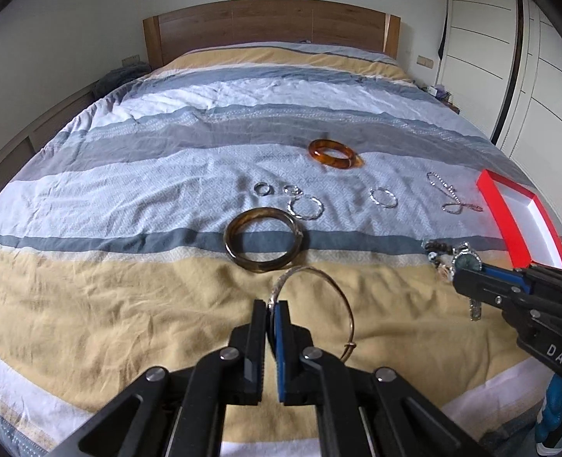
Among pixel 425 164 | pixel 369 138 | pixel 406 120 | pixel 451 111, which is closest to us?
pixel 425 164

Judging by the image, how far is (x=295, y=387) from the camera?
0.210 ft

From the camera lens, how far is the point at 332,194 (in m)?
0.292

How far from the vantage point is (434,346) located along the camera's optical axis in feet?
0.519

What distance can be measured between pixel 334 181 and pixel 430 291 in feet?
0.608

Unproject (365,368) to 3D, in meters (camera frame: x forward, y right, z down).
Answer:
(0.150, 0.065, 0.105)

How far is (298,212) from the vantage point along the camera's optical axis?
26.4 cm

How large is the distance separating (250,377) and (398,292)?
0.587 feet

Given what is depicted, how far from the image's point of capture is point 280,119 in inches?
18.06

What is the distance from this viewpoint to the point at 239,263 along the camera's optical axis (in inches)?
8.38

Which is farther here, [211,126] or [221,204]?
[211,126]

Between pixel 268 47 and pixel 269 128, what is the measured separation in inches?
42.70

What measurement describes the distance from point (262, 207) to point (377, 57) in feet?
5.084

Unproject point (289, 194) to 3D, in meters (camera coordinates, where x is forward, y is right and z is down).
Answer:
(0.286, 0.010, -0.041)

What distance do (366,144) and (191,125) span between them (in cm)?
35.3

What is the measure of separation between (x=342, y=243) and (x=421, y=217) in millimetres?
130

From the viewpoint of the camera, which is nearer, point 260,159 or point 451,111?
point 260,159

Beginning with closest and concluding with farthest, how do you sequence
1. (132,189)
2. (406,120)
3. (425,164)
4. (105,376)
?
(105,376) < (132,189) < (425,164) < (406,120)

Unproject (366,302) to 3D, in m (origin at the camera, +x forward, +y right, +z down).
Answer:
(0.190, 0.074, 0.063)

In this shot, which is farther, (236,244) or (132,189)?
(132,189)

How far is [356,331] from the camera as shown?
17.1 cm

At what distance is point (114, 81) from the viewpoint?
3.738 feet

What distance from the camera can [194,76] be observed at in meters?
0.894
